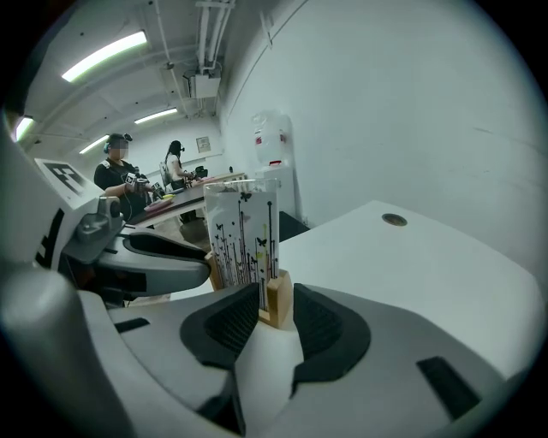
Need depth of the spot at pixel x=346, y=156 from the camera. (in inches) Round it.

Approximately 25 in.

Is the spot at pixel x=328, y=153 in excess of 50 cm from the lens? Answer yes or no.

Yes

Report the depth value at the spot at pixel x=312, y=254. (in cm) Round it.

The spot at pixel x=312, y=254 sits about 22 cm away.

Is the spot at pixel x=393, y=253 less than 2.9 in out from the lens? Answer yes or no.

No

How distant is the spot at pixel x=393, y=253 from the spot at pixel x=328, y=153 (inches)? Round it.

Around 29 in, point to point.

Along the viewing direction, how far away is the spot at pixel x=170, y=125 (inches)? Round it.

About 122 in.

